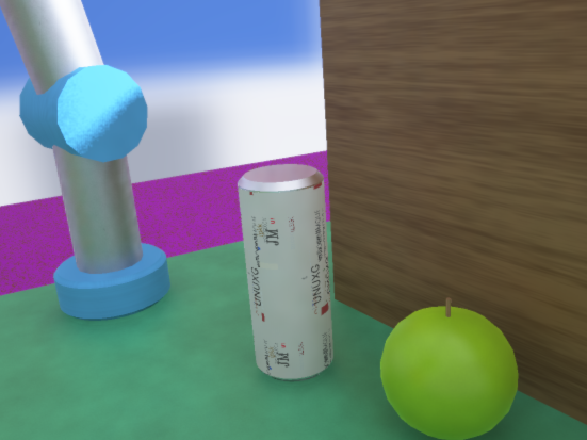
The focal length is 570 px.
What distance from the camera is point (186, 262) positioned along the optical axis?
578 mm

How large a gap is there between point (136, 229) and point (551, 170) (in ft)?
1.10

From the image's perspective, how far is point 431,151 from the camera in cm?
35.4

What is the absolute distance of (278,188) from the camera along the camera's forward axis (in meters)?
0.33

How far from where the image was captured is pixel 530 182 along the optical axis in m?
0.30

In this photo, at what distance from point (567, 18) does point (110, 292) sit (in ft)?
1.22

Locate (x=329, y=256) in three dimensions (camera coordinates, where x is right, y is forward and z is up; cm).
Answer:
(3.6, 56.8, -3.6)

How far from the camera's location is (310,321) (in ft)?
1.17

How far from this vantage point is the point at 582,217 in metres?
0.29

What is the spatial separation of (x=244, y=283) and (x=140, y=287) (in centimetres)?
9.5

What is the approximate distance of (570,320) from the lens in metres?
0.31

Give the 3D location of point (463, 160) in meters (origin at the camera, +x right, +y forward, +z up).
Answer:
(0.101, 0.336, 0.035)

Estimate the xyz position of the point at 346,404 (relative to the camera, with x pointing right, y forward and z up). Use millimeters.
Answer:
(32, 346, -111)

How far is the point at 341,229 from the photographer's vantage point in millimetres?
448

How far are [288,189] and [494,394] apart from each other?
153mm

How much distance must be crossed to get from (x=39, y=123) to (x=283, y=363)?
261mm

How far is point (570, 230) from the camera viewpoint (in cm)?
29.3

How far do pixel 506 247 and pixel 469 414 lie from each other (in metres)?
0.10
